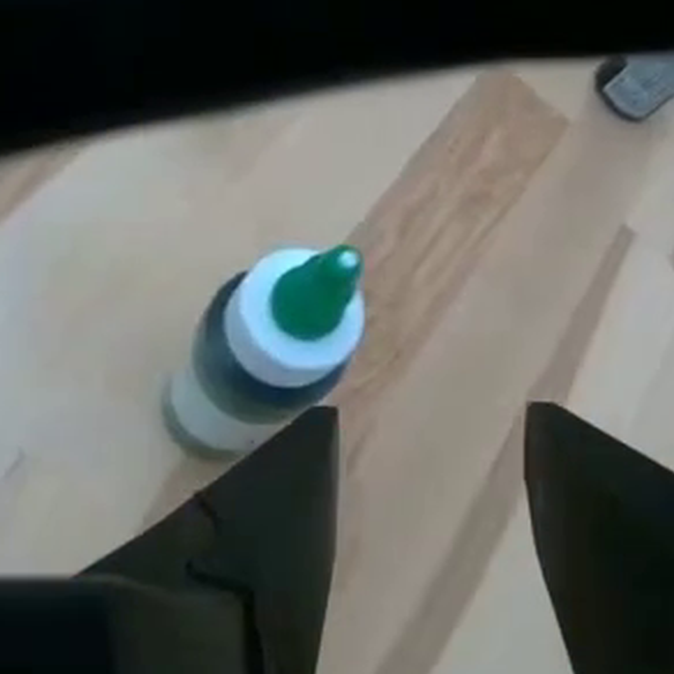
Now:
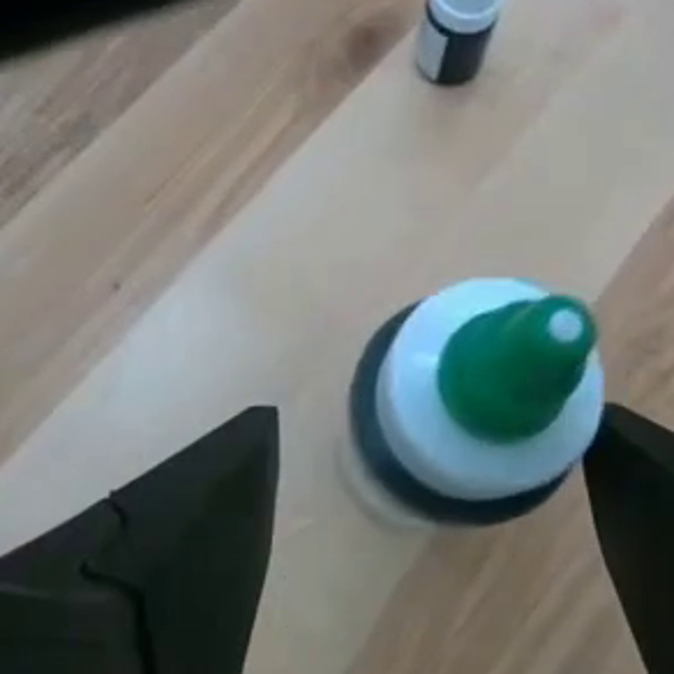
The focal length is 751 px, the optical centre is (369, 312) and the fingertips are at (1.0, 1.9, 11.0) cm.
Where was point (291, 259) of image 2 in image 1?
[87, 229]
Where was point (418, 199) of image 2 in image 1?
[190, 191]
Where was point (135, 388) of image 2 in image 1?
out of view
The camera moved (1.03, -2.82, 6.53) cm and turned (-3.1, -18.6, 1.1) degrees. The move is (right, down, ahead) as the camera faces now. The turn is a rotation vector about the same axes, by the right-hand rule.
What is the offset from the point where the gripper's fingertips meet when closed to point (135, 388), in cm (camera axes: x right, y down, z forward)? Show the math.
Match in image 1: out of view, so can't triangulate
Depth by eye ≈ 19.0 cm
Right of the camera = (x − centre x) × depth / focal length = (135 − 369) × 19.0 / 751 = -5.9 cm
Down from the camera = (y − centre y) × depth / focal length = (388 − 312) × 19.0 / 751 = 1.9 cm
Offset = (right, down, depth) − fingertips = (-5.9, 1.9, 19.0) − (1.0, 1.9, 11.0) = (-6.9, 0.0, 8.0) cm
Would the fingertips close on that exact spot? no
